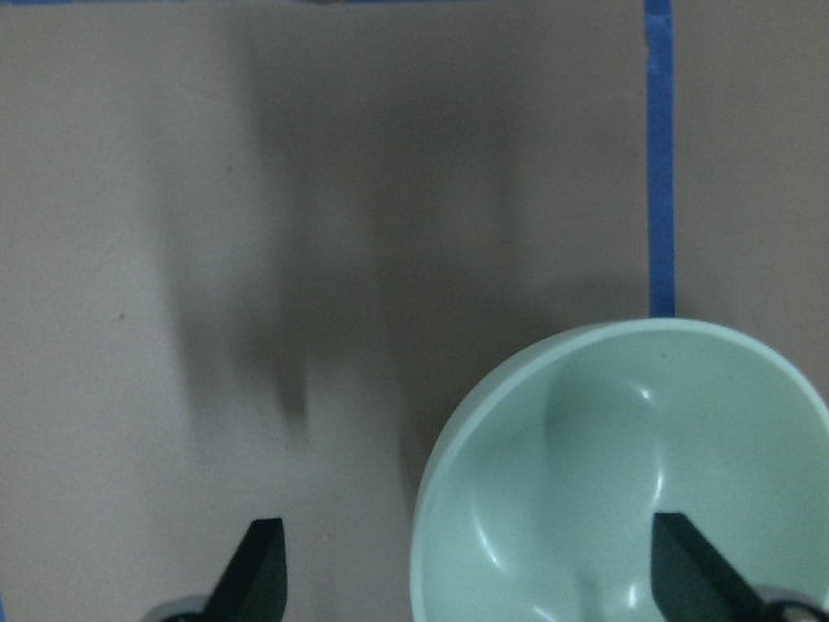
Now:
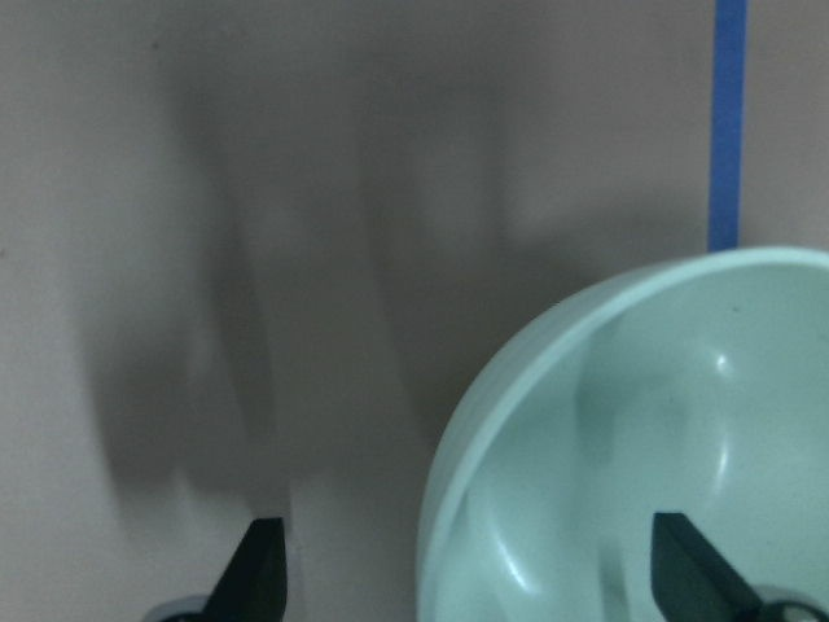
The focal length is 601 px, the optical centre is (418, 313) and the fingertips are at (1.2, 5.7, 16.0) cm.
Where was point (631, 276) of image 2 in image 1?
[587, 327]
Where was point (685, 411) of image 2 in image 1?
[634, 435]
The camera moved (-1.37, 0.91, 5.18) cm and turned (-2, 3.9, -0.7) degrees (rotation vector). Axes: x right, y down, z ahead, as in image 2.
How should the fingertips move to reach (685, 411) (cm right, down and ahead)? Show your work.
Match in image 1: (634, 435)
Lens distortion: small
With the camera's turn undone = (634, 435) rotated by (2, -3.9, 0.7) degrees = (586, 413)
Disparity in x = 586 - 685 = -99 px
Pixels from centre = 586 - 418 = 168 px
Depth = (focal length · move right - pixels from centre · move ahead) / disparity = (601 · (-1.37) - 168 · 5.18) / (-99) = (-823.37 - 870.24) / (-99) = -1693.61 / (-99) = 17.1 cm
Right of the camera = (x - centre x) · depth / focal length = (685 - 418) · 17.1 / 601 = 7.6 cm
Down from the camera = (y - centre y) · depth / focal length = (411 - 313) · 17.1 / 601 = 2.8 cm
From the fingertips = (right, down, depth) - fingertips = (7.6, 2.8, 17.1) - (1.2, 5.7, 16.0) = (6.4, -2.9, 1.1) cm
Between the fingers? no
